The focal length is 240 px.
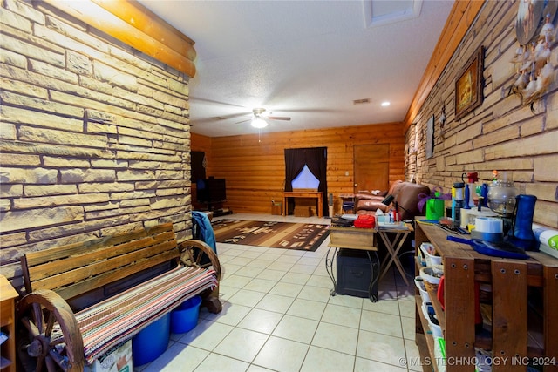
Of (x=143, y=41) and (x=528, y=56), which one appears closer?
(x=528, y=56)

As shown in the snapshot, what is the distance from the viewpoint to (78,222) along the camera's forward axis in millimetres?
1479

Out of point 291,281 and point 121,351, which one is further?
point 291,281

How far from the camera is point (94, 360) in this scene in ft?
3.78

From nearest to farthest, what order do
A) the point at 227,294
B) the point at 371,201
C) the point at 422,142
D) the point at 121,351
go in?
the point at 121,351 → the point at 227,294 → the point at 422,142 → the point at 371,201

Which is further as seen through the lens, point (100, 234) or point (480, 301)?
point (100, 234)

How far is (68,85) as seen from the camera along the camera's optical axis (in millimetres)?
1413

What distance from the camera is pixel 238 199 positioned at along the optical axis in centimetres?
802

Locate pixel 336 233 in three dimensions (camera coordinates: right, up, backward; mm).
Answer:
(559, -461, -2328)

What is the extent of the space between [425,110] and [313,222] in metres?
3.50

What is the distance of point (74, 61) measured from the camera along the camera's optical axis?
4.75 feet

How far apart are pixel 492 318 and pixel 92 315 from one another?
1.86m

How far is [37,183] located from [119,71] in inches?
36.6

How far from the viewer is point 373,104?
453 centimetres

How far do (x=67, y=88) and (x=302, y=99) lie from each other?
3424 millimetres

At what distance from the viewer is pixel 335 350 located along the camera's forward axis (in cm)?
163

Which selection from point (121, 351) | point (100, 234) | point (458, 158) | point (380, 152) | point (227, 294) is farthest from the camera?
point (380, 152)

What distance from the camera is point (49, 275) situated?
4.17 feet

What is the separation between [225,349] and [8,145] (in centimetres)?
173

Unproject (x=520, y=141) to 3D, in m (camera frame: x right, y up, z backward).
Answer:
(1.16, 0.21, -1.14)

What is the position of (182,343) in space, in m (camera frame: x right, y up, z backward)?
(-0.70, -1.15, -1.74)

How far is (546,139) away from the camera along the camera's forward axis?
97 centimetres

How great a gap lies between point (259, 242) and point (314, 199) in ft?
10.6
